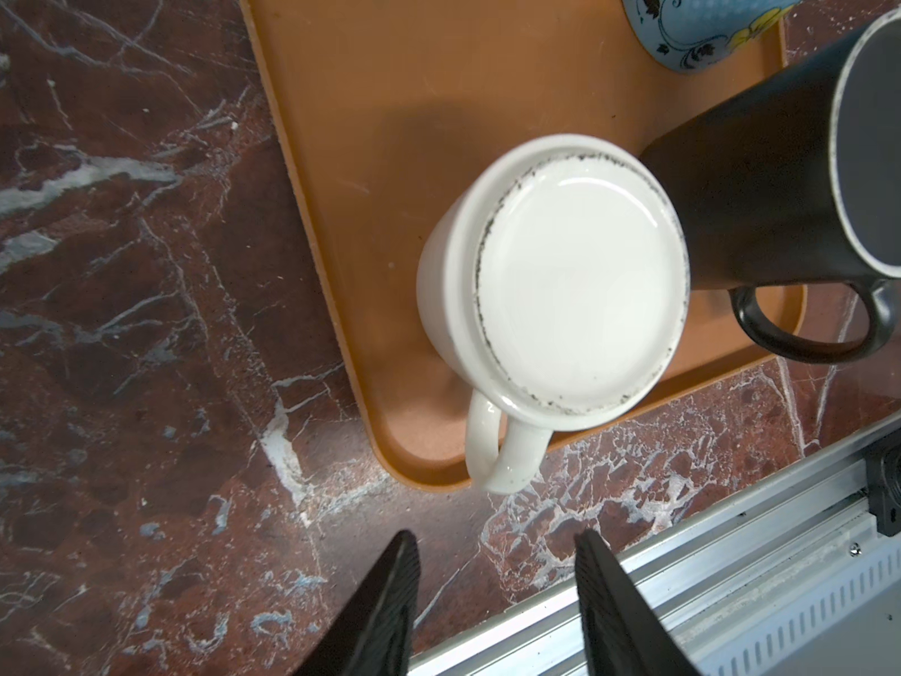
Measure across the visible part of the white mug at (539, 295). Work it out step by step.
True span: about 7.8 cm
Edge pixels: (464, 193), (625, 412)
Apparent span = sqrt((625 - 464)^2 + (412 - 193)^2) = 272 px
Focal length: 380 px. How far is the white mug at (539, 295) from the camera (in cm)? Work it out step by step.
Distance = focal length * true span / apparent span = 380 * 7.8 / 272 = 10.9 cm
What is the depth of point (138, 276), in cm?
14.6
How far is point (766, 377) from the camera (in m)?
0.252
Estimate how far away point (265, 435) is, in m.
0.163
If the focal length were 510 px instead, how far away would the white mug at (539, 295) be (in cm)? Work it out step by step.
Distance = focal length * true span / apparent span = 510 * 7.8 / 272 = 14.6 cm
